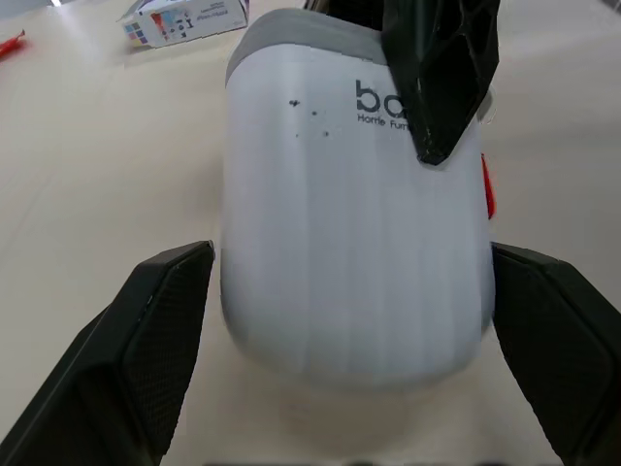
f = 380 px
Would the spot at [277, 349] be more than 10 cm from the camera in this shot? No.
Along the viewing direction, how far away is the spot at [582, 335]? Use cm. 6.2 cm.
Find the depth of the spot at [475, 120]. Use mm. 96 mm.
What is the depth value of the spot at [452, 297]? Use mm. 78 mm.
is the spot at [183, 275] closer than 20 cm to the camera Yes.
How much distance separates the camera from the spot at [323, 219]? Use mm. 77 mm.
